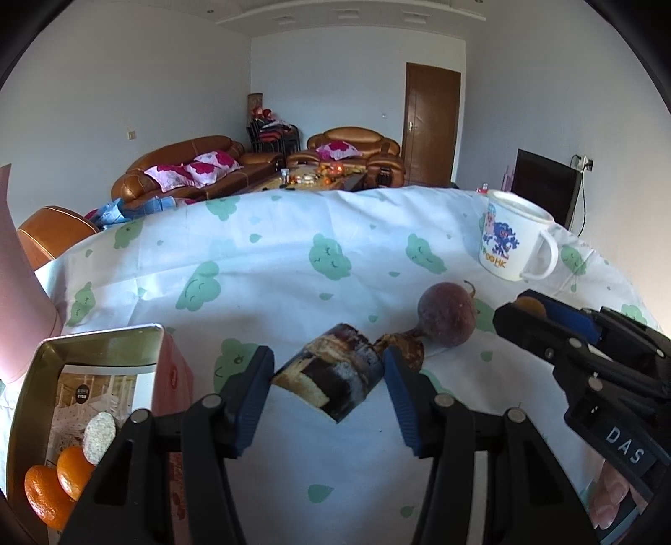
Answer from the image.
- Where in the image can you see the purple-red round fruit? It may not be in the frame, in which case answer "can't see it".
- (447, 315)
- Point to the cloud-print tablecloth, then give the depth in centimeters. It may not be in the frame, in which case answer "can't see it".
- (294, 268), 27 cm
- I need to know which is nearer the camera, point (167, 289) or point (326, 362).
- point (326, 362)
